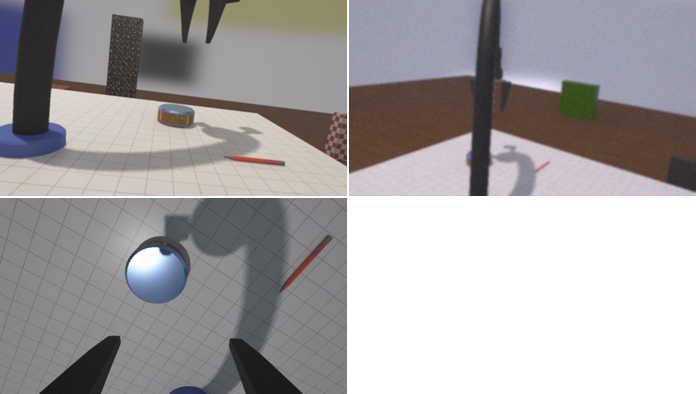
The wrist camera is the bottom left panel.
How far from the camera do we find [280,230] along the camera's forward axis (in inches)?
10.67

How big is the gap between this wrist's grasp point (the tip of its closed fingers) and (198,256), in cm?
18.5

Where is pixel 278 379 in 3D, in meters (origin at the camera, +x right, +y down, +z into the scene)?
(0.049, 0.039, 0.092)

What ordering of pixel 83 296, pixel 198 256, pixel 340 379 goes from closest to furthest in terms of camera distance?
pixel 198 256
pixel 83 296
pixel 340 379

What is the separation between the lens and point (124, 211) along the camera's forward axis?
26.4cm

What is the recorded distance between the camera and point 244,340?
34.6 centimetres

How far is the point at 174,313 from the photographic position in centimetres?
32.7

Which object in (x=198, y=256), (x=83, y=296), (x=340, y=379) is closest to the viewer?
(x=198, y=256)

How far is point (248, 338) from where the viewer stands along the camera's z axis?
34.4 cm

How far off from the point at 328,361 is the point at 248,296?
0.210 metres

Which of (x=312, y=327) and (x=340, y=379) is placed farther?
(x=340, y=379)

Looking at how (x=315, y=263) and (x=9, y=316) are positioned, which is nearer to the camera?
(x=315, y=263)

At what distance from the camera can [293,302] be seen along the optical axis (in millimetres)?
315

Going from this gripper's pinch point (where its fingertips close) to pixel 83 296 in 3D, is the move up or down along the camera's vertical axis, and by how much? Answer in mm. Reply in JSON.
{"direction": "up", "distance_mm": 29}

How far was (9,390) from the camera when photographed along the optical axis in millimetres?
404

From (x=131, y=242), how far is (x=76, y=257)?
86mm

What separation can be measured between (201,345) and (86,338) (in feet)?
0.666

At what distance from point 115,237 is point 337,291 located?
347 millimetres

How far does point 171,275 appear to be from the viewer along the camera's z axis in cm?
26.3

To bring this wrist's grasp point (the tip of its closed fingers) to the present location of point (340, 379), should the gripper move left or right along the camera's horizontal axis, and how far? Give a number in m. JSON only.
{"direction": "right", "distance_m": 0.321}

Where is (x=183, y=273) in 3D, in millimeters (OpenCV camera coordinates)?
(13, -30, 262)

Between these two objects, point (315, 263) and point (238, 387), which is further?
point (238, 387)

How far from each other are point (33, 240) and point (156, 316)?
0.211m

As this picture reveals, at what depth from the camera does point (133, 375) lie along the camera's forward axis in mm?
383

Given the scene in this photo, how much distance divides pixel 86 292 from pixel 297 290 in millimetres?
331

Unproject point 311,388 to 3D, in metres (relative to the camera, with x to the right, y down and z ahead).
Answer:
(0.273, 0.182, 0.390)

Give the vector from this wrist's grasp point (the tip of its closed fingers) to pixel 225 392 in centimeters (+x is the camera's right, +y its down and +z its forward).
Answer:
(10.4, 16.6, 27.0)
